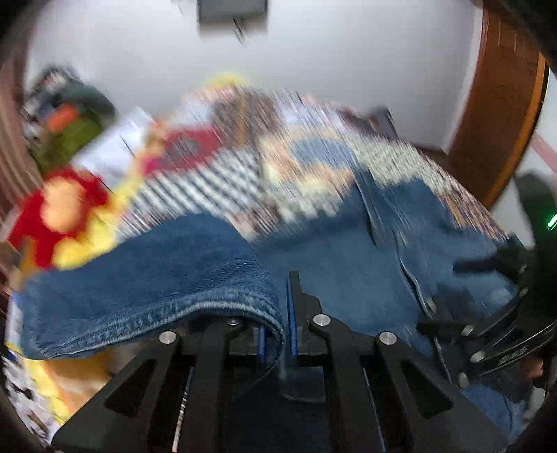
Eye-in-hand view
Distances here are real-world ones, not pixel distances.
d(point (x=398, y=248), point (x=166, y=154)) ... 0.505m
d(point (x=339, y=95), point (x=431, y=184)) ... 1.186m
d(point (x=222, y=307), point (x=237, y=153)) ... 0.404m
farther from viewpoint point (x=431, y=184) vs point (x=222, y=307) ... point (x=431, y=184)
sensor-to-point (x=181, y=285) distance ... 0.119m
measured depth of point (x=398, y=248) ... 0.254m
